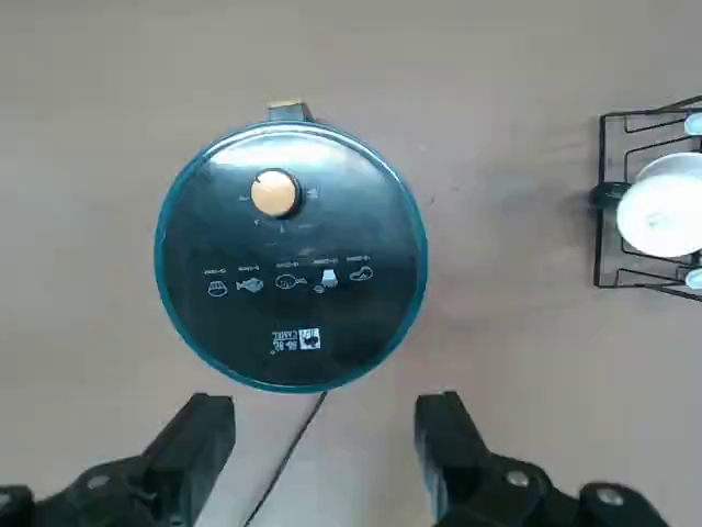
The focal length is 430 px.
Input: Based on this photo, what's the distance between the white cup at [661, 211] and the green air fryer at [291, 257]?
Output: 0.380 metres
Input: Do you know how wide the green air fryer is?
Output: 0.208 metres
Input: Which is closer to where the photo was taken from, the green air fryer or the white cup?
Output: the green air fryer
